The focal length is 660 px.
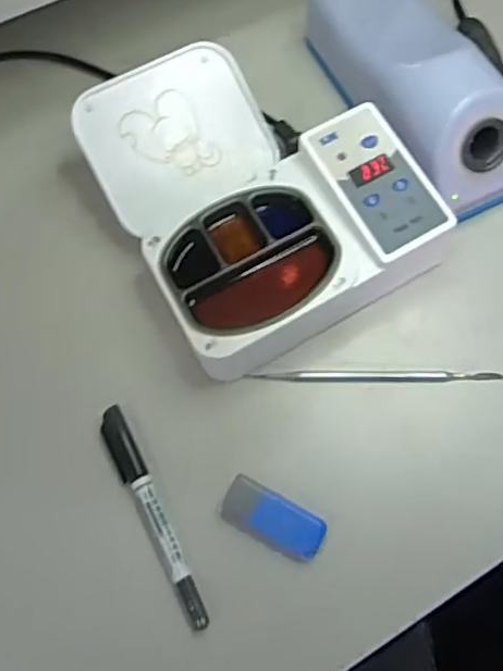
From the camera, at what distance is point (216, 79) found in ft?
1.52

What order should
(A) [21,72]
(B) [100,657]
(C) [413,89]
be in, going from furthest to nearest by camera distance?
(A) [21,72] > (B) [100,657] > (C) [413,89]

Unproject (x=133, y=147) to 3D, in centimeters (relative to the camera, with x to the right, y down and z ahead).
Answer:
(-8.4, -13.5, 46.0)

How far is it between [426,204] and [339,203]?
5.8 centimetres

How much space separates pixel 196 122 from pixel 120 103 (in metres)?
0.06

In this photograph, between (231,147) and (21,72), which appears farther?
(21,72)

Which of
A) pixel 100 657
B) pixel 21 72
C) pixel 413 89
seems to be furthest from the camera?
pixel 21 72

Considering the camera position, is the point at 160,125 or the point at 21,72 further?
the point at 21,72

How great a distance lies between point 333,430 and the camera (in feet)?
1.52

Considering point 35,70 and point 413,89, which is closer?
point 413,89

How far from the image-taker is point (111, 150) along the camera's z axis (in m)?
0.46

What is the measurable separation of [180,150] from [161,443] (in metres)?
0.20

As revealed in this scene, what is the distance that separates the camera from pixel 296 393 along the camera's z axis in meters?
0.46

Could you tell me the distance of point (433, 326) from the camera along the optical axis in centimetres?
46.5

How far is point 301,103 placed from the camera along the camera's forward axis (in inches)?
20.82

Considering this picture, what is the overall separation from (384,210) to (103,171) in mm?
195

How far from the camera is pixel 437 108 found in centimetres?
42.7

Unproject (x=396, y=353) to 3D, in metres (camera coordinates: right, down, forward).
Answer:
(0.101, 0.011, 0.461)

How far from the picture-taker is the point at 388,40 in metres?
0.45

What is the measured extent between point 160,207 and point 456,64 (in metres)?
0.23

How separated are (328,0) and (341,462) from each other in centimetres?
34.6

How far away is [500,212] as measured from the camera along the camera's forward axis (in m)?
0.48

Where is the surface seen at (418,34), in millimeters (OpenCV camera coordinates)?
(120, -217, 443)
